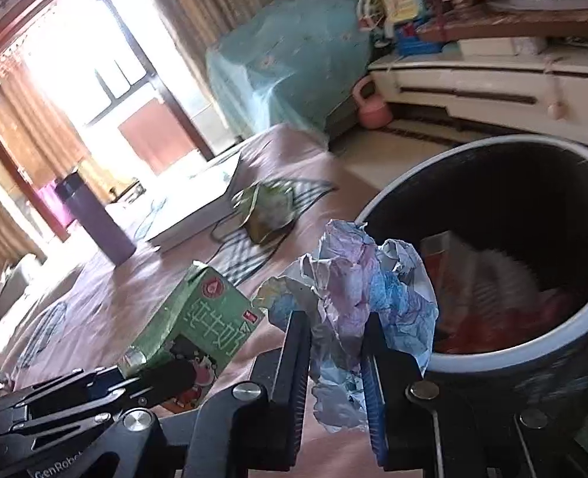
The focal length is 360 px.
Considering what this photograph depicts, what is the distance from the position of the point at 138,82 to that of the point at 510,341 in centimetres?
399.1

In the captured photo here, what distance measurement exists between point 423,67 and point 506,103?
1.296 feet

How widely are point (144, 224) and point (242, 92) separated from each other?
146.1cm

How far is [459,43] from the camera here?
101.5 cm

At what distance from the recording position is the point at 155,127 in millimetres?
3481

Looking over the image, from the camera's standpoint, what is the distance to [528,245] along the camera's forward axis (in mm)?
277

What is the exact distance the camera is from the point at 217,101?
2.299m

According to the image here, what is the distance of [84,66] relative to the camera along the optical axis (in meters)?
3.045

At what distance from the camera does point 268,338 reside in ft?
0.897

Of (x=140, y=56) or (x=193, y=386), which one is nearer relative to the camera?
(x=193, y=386)

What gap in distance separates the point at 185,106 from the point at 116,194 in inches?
67.71

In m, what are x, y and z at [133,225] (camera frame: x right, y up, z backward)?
(-0.377, 0.029, -0.789)

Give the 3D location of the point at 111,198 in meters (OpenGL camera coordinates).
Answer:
(-2.052, 0.434, -3.675)

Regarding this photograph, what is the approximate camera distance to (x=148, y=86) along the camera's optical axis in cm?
336.8

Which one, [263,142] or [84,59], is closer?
[263,142]

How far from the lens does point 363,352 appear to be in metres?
0.101

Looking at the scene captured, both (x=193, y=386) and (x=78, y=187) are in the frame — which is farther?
(x=78, y=187)

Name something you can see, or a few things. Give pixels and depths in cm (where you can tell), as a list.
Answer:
- crumpled paper ball (358, 290)
- purple tumbler (97, 219): 60.5 cm
